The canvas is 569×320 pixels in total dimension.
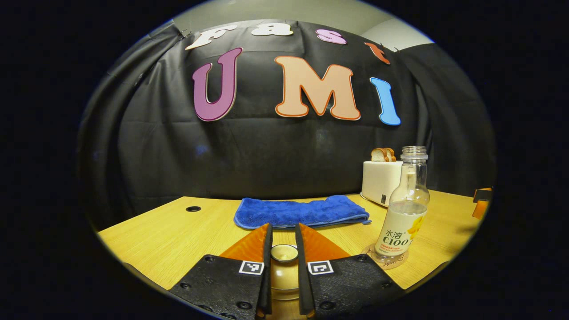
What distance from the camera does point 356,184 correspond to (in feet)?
1.757

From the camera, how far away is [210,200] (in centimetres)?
49.9

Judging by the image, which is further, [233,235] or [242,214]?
[242,214]

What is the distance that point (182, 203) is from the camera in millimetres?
429

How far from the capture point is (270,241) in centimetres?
10.9

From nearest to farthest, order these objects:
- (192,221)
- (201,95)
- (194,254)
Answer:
(194,254)
(192,221)
(201,95)

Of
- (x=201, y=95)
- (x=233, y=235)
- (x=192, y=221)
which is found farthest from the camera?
(x=201, y=95)

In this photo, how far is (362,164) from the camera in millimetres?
522

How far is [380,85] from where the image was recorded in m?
0.491

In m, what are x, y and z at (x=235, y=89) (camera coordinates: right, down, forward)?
(-0.154, -0.266, 0.374)

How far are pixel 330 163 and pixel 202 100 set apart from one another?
0.579 meters

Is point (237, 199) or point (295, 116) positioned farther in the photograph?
point (237, 199)

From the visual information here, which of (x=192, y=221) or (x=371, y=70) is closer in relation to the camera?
(x=192, y=221)

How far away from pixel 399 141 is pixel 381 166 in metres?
0.307

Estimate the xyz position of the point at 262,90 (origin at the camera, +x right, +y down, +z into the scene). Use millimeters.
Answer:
(-83, -311, 462)

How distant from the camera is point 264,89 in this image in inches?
18.20

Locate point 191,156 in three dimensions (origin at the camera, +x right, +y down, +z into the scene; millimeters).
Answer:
(-371, -30, 482)

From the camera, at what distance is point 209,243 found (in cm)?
21.2

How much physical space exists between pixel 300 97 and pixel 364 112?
28.3 centimetres

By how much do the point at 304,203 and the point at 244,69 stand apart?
61.2 cm

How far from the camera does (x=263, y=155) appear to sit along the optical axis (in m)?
0.499

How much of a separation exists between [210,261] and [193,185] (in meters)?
0.548

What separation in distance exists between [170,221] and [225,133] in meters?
0.388
